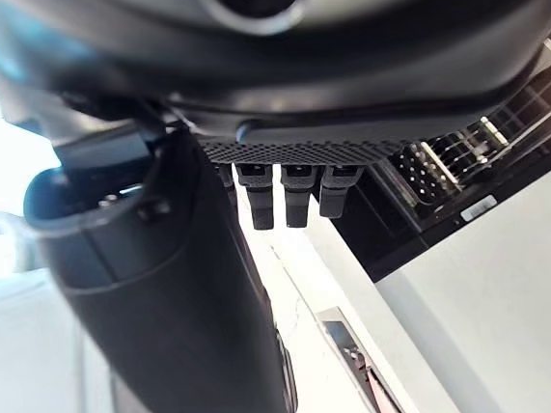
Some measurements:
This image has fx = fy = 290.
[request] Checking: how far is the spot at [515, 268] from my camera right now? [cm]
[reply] about 36.2 centimeters
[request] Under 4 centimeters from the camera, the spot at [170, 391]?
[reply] no
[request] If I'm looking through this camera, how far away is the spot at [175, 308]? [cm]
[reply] about 5.6 centimeters
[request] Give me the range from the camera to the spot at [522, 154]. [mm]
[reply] about 418 millimeters
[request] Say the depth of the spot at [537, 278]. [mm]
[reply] about 357 millimeters
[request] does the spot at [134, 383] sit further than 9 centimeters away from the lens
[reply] no
